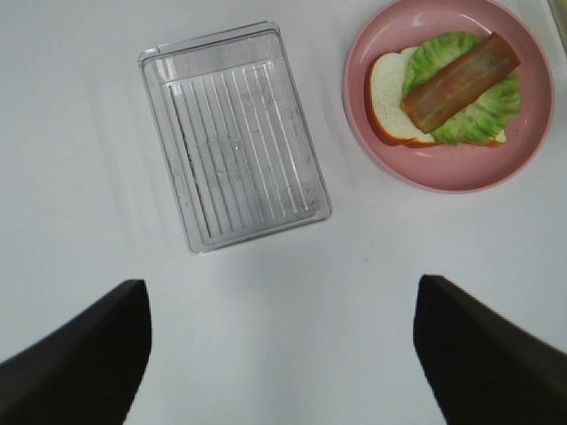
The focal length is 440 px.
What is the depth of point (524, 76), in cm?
44.9
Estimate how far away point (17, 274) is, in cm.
41.2
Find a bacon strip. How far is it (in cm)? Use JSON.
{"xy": [489, 62], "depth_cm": 43.0}
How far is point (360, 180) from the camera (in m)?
0.444
